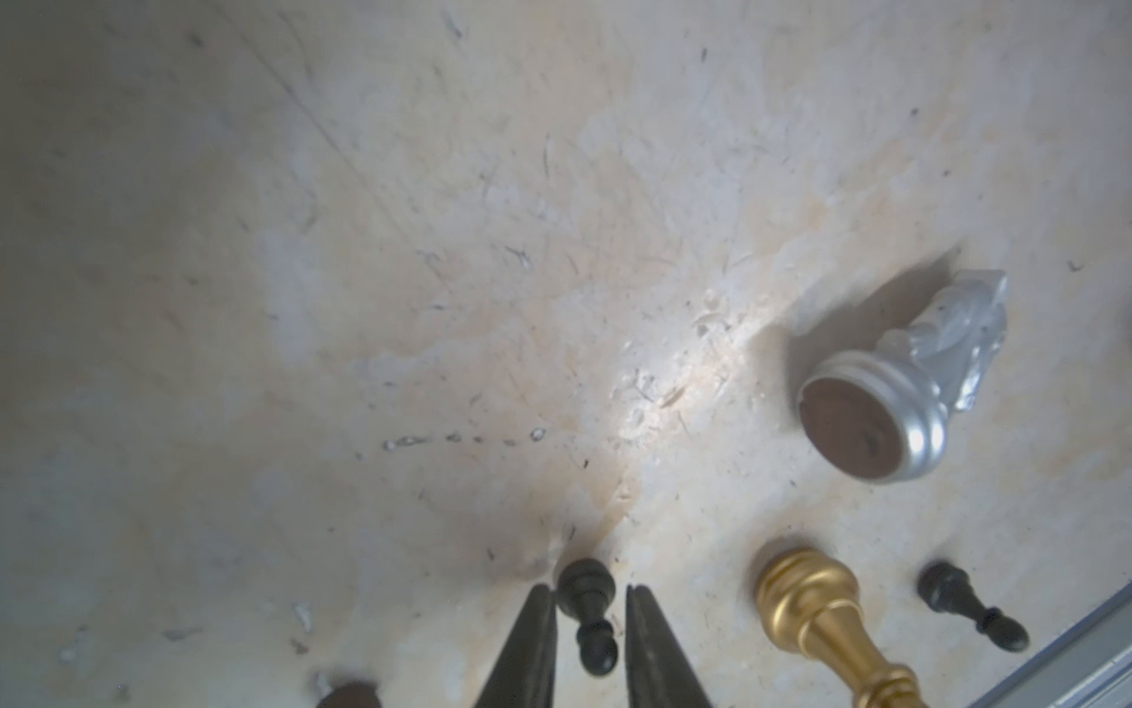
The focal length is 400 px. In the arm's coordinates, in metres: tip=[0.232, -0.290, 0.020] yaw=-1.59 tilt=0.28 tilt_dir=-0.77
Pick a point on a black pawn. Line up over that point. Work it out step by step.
Black pawn: pixel (585, 615)
Spot straight below the gripper: (575, 592)
Offset right in the image ≈ 0.002 m
Offset up in the image ≈ -0.003 m
Image right, in the arm's axes = (cos(yaw), sin(yaw)) = (cos(-1.59), sin(-1.59)) = (-0.019, -1.000)
Image up, in the arm's axes = (-sin(yaw), cos(yaw)) = (1.000, -0.019)
Move = offset right * image right + offset up * image up = 0.002 * (-0.019, -1.000) + (-0.003) * (1.000, -0.019) = (-0.003, -0.002) m
Goal = tip + move = (0.232, -0.290) + (-0.003, -0.002) = (0.229, -0.292) m
Distance to move = sqrt((-0.003)^2 + (-0.002)^2) = 0.004 m
Lined up before moving (within 0.02 m)? 0.004 < 0.02, so yes
